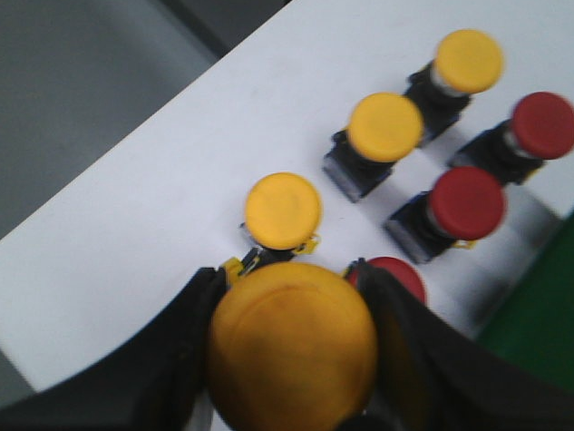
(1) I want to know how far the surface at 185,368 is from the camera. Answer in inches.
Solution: ~3.2 in.
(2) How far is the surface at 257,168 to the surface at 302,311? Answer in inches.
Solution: ~8.1 in.
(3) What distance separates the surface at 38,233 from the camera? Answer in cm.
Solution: ~27.3 cm.
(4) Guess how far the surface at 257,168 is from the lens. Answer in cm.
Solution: ~29.5 cm.
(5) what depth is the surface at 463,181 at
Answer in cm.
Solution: ~22.2 cm.
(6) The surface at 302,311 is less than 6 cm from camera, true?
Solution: No.
